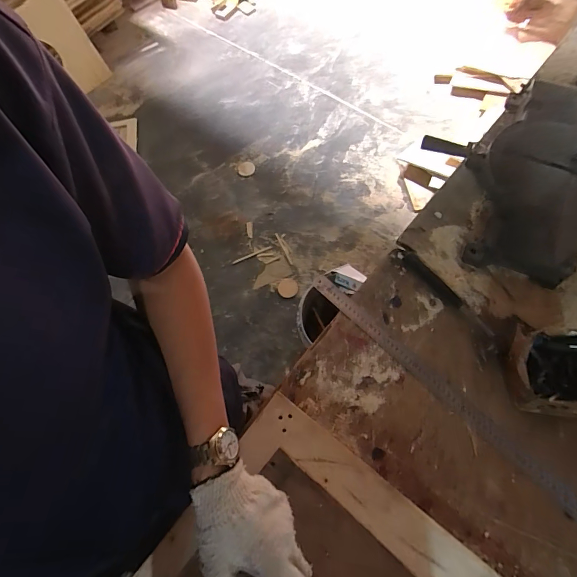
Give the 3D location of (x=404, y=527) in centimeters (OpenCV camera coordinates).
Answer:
(16.3, 33.6, 50.6)

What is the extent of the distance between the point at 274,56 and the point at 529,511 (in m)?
2.18

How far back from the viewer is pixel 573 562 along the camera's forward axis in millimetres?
502

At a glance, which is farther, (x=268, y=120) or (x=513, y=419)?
(x=268, y=120)

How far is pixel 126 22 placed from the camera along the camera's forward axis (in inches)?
80.57

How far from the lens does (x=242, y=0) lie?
6.942 ft

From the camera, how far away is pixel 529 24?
170.8cm

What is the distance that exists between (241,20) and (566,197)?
2138 millimetres

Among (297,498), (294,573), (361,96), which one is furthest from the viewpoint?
(361,96)

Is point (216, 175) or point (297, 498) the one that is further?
point (216, 175)

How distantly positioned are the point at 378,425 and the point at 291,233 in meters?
1.11

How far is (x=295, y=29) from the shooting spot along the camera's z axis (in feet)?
6.30

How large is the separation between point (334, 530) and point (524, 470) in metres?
0.30

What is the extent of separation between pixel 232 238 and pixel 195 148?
0.52 metres

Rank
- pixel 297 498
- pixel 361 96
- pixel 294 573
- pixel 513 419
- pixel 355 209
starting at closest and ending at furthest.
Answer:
1. pixel 294 573
2. pixel 297 498
3. pixel 513 419
4. pixel 355 209
5. pixel 361 96

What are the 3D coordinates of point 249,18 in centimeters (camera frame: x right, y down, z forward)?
(-22.1, -155.0, 206.6)

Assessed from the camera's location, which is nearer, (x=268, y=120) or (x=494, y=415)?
(x=494, y=415)

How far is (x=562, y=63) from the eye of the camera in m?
0.84

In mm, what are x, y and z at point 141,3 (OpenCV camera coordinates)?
(-887, -1723, 2177)

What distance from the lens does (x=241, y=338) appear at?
4.708ft

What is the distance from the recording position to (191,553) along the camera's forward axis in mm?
503

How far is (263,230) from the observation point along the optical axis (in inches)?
62.76

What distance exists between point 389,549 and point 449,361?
0.30 m
